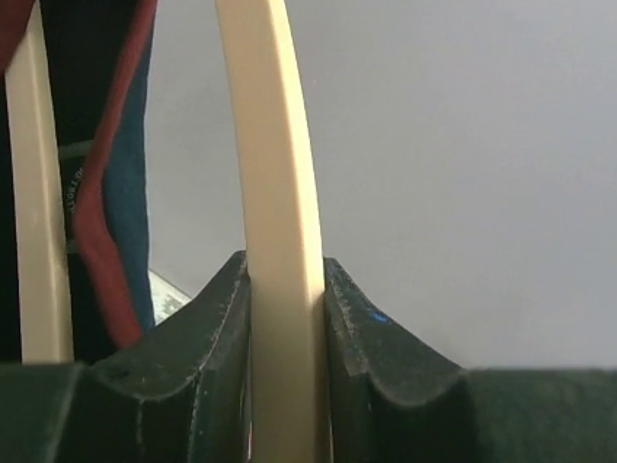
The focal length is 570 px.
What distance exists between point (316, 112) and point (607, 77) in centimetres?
24.9

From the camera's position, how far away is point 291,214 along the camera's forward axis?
11.6 centimetres

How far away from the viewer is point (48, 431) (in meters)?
0.032

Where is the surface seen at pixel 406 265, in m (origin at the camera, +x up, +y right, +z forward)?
(-0.039, 0.114, 0.669)

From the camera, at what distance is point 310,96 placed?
52.5cm

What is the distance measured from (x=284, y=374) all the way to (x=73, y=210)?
8.9 centimetres

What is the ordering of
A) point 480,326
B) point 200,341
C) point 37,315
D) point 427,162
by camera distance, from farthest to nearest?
point 480,326, point 427,162, point 37,315, point 200,341

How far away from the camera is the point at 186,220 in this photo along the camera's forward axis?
0.669 meters

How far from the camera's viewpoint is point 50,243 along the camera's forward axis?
16.0 cm

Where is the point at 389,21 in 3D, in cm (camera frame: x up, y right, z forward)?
(17.2, 6.6, 45.9)

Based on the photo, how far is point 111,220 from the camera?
6.62 inches

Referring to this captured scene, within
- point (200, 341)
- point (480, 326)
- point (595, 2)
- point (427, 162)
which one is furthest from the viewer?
point (480, 326)

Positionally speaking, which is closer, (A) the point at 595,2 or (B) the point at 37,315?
(B) the point at 37,315

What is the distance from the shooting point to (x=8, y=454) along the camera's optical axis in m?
0.031

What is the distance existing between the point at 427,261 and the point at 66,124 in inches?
21.15

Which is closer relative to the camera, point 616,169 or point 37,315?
point 37,315

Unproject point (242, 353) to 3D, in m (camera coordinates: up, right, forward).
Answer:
(-0.018, -0.010, 0.085)

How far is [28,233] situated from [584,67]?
45.0 centimetres

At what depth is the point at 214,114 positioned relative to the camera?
0.555m

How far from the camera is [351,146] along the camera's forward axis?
1.830 ft

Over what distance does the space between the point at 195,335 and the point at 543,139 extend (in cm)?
49.5

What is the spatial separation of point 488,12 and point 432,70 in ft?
0.215
